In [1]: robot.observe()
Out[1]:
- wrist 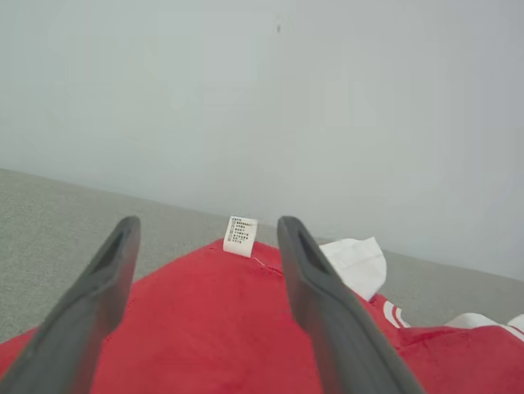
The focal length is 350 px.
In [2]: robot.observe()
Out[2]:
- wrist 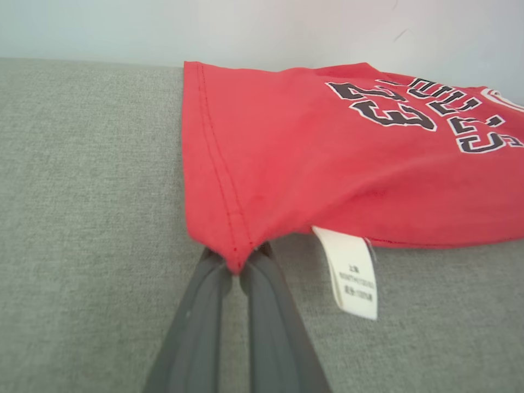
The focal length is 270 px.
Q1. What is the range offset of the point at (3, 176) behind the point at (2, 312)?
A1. About 1.3 inches

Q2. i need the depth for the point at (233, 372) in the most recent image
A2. About 4.0 inches

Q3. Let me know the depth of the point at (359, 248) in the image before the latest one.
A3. About 13.0 inches

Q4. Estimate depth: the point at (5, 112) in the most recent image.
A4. About 6.2 inches

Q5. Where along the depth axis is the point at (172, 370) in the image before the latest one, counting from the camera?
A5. About 8.6 inches

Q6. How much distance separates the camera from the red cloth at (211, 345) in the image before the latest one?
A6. About 9.7 inches

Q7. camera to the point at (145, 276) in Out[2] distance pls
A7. About 4.5 inches

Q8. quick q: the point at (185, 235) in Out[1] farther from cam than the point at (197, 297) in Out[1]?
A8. Yes

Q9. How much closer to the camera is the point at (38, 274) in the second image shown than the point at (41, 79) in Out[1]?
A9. 14.8 inches

